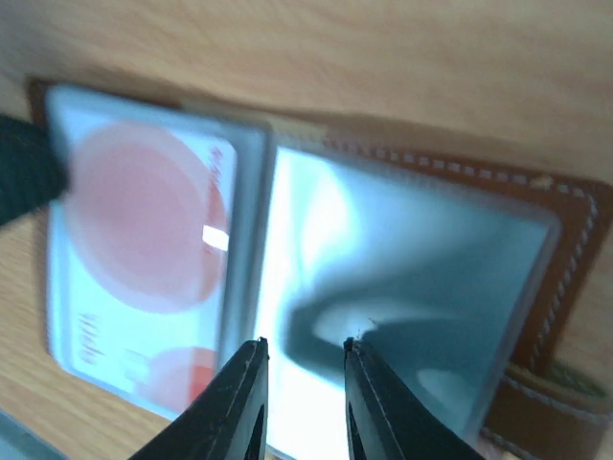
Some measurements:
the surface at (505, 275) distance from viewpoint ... 80 millimeters
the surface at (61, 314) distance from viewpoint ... 136 millimeters
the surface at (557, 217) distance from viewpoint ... 78 millimeters
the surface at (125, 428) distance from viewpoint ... 150 millimeters
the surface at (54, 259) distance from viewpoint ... 130 millimeters
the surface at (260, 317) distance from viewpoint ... 103 millimeters
